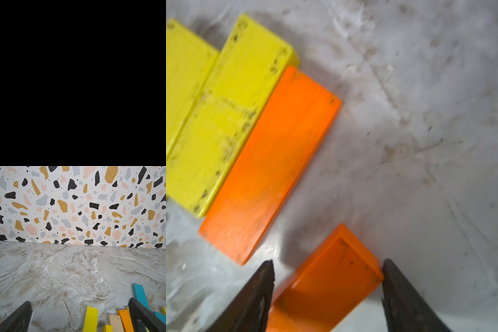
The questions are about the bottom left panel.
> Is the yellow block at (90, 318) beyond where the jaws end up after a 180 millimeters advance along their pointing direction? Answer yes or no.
No
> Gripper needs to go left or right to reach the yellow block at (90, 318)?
Looks like right.
